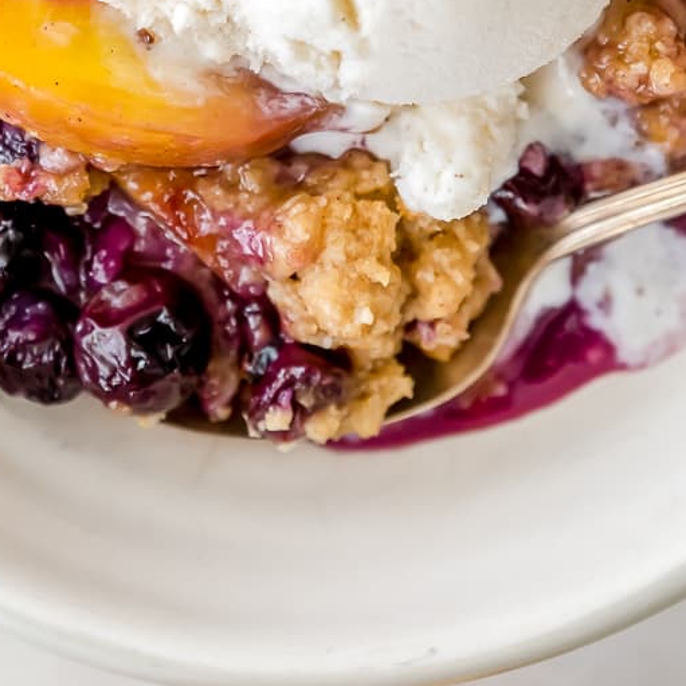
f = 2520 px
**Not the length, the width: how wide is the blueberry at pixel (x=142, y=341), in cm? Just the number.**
1.4

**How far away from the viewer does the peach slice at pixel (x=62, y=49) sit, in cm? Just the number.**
25.9

